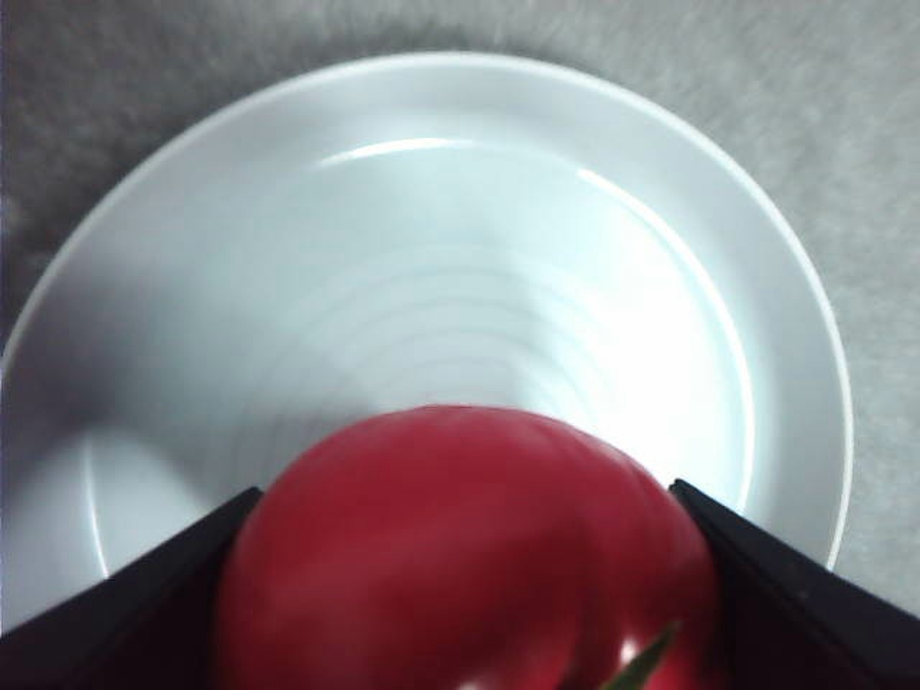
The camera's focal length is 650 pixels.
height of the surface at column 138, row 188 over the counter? 1.5 cm
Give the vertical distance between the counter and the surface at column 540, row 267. 0.0 cm
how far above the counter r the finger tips 3.5 cm
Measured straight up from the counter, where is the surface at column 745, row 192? 1.9 cm
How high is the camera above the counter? 14.9 cm
